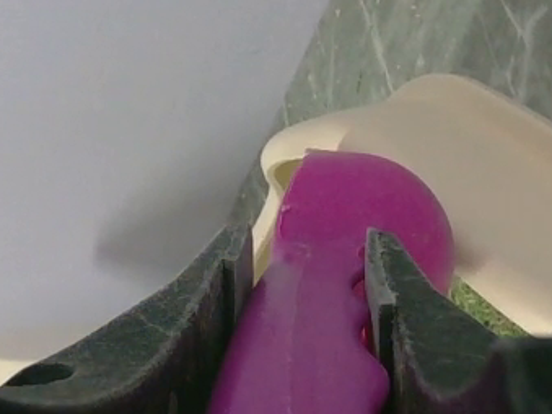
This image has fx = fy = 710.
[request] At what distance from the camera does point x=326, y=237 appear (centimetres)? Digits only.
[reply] 16.2
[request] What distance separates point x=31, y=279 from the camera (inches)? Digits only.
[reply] 29.4
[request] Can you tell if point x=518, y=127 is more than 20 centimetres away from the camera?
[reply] yes
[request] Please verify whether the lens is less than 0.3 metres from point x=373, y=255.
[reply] yes
